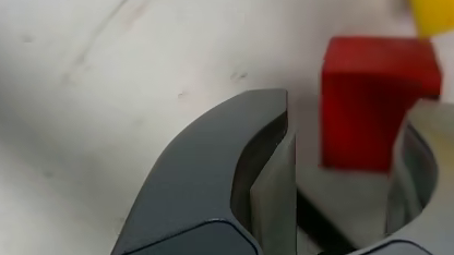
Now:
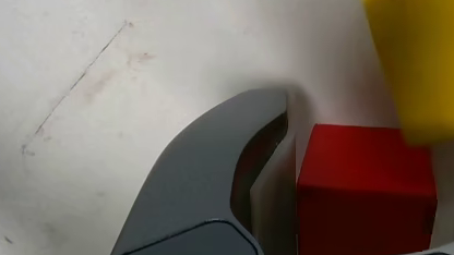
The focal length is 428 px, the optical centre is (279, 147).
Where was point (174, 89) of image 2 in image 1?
[206, 12]
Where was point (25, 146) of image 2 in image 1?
[68, 76]
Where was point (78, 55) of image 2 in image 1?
out of view
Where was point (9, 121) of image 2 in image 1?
[53, 52]
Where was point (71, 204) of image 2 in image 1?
[108, 133]
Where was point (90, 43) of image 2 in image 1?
out of view
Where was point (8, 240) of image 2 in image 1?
[47, 174]
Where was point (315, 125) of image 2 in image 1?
[335, 40]
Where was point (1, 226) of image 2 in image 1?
[42, 160]
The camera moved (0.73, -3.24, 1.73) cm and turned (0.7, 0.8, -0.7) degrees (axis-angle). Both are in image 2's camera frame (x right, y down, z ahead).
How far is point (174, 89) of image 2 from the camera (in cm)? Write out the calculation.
Match in image 1: (206, 12)
Lens distortion: small
Without the rotation = (206, 12) rotated by (-0.7, -0.8, 0.7) degrees = (202, 16)
Shift in y = 16 - 89 = -73 px
Pixels from centre = 16 - 147 = -131 px
Depth = (focal length × move down - pixels from centre × move ahead) / shift = (428 × (-3.24) - (-131) × 1.73) / (-73) = (-1386.72 - (-226.63)) / (-73) = -1160.09 / (-73) = 15.9 cm
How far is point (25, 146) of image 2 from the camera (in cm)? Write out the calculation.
Match in image 1: (68, 76)
Lens distortion: small
Without the rotation = (68, 76) rotated by (-0.7, -0.8, 0.7) degrees = (62, 78)
Shift in y = 78 - 146 = -68 px
Pixels from centre = 78 - 147 = -69 px
Depth = (focal length × move down - pixels from centre × move ahead) / shift = (428 × (-3.24) - (-69) × 1.73) / (-68) = (-1386.72 - (-119.37)) / (-68) = -1267.35 / (-68) = 18.6 cm
